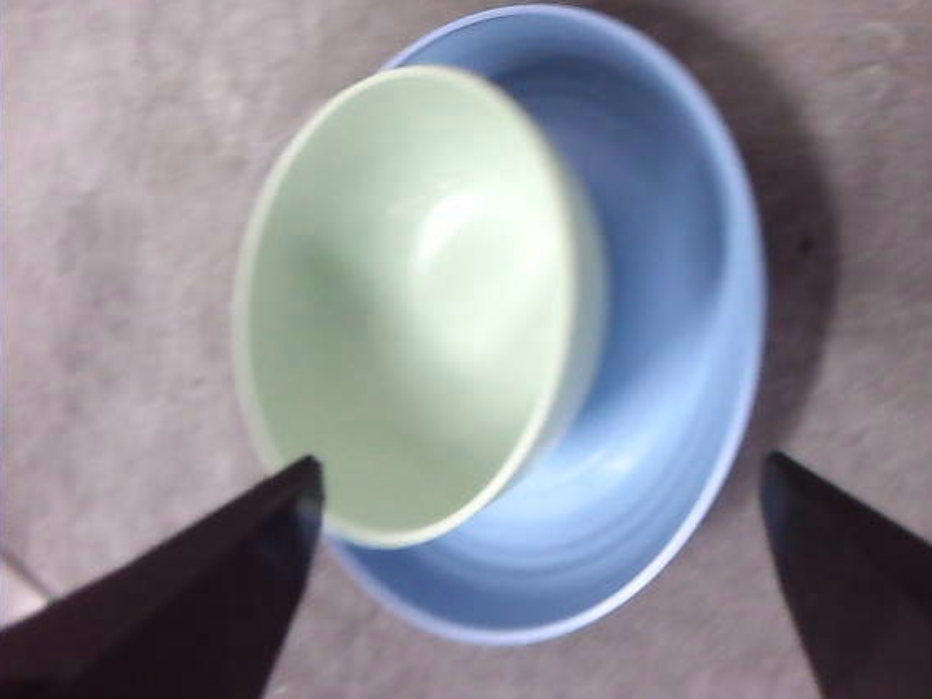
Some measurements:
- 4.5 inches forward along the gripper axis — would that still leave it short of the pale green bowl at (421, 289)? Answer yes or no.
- Yes.
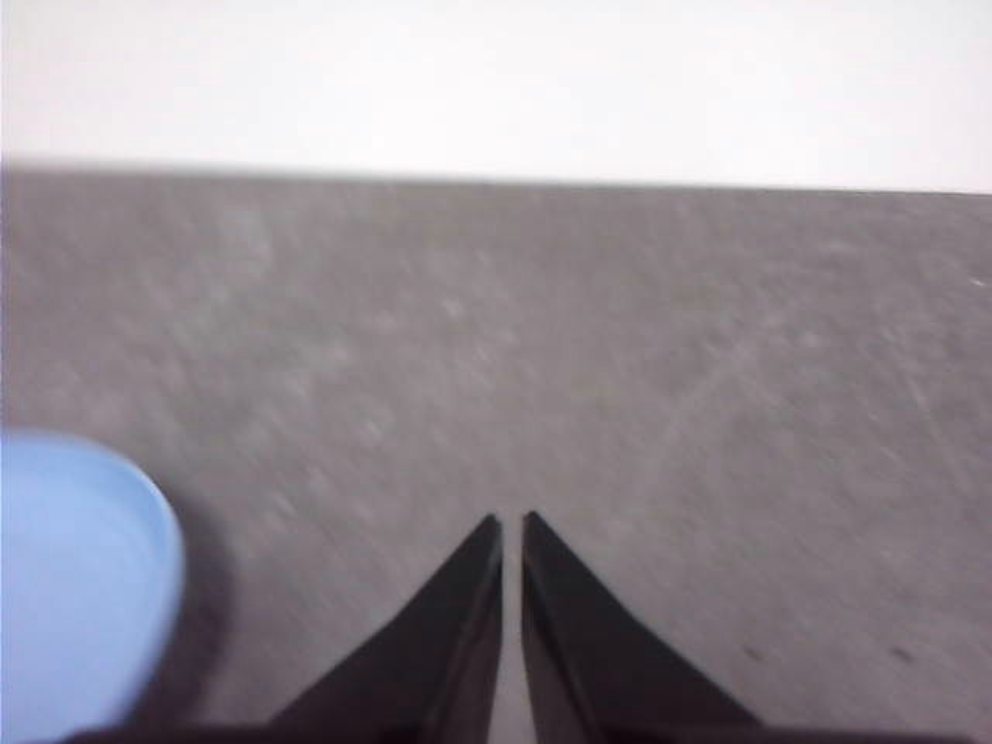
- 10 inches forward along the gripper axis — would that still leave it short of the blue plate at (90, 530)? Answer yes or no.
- No.
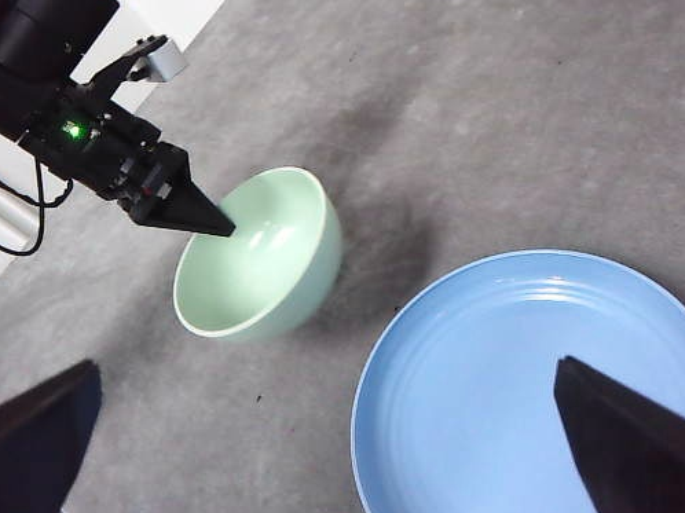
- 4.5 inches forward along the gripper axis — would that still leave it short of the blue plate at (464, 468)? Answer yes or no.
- Yes.
